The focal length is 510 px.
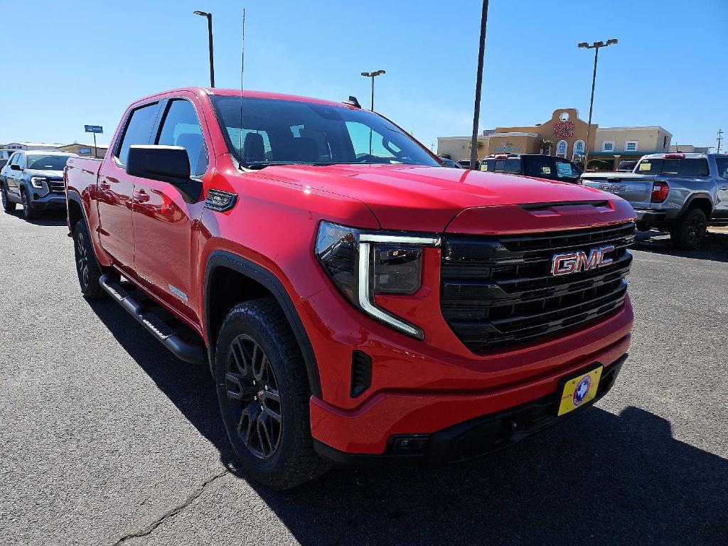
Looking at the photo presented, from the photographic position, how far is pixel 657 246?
10883 mm

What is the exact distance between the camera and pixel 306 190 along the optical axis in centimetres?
204

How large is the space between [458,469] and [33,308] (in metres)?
4.51

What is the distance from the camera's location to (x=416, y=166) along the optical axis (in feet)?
9.62

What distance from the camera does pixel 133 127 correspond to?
4.23m

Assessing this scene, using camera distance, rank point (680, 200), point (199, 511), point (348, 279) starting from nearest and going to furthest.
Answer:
point (348, 279), point (199, 511), point (680, 200)

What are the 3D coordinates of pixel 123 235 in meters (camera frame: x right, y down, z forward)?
(-1.82, -0.28, 3.89)

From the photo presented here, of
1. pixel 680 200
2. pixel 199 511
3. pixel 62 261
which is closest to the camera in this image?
pixel 199 511

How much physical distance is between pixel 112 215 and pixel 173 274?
1429mm

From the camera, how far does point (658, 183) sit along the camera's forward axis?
32.6 feet

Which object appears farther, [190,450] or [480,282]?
[190,450]

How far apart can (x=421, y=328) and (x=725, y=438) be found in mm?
2328

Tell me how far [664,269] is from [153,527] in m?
8.10

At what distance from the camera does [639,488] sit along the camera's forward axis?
247cm

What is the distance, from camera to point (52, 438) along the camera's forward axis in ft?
9.07

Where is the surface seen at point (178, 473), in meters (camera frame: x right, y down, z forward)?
(-0.90, 0.97, 2.50)

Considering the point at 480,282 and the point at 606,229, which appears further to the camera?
the point at 606,229

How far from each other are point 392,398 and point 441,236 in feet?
1.91

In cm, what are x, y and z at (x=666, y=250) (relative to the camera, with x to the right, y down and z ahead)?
(602, -45, 1024)

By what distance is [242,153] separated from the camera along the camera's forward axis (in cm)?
271

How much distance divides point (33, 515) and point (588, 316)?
99.8 inches

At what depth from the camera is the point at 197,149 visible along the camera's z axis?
2.96 m

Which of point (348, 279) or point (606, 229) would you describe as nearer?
point (348, 279)
